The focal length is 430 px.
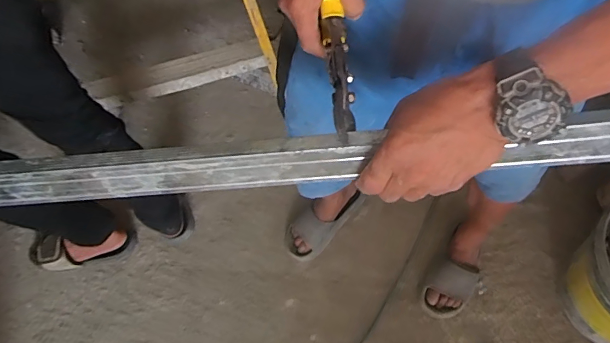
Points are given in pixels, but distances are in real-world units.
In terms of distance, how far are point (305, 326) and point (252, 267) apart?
218 millimetres

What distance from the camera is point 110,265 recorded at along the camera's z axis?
4.148 ft

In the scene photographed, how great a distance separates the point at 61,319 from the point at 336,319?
28.53 inches

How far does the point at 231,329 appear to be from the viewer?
1.131m

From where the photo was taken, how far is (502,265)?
1108 mm

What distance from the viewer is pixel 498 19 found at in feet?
1.462

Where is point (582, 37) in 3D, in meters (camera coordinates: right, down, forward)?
(0.190, -0.092, 0.269)

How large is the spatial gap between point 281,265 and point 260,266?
0.058 meters

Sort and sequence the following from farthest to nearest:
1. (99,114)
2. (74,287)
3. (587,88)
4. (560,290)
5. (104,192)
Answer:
(74,287) > (560,290) > (99,114) > (104,192) > (587,88)

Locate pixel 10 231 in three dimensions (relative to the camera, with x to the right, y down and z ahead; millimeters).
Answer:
(-833, 170, 1345)

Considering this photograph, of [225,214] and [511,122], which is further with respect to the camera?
[225,214]

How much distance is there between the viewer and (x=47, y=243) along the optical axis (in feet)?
4.090

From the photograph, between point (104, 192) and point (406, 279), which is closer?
point (104, 192)

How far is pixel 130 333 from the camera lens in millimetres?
1157

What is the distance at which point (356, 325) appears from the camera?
3.581 ft

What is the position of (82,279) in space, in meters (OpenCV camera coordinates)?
(-0.585, 0.287, 1.236)

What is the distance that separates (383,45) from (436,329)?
810mm

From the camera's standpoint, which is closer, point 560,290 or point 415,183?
point 415,183

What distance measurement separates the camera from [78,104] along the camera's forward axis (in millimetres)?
888

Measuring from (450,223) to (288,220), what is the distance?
0.449m

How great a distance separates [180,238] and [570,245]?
108.3 centimetres

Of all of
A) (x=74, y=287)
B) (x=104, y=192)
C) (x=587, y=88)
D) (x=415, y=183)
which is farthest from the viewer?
(x=74, y=287)

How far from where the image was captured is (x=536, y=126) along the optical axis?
0.982 ft
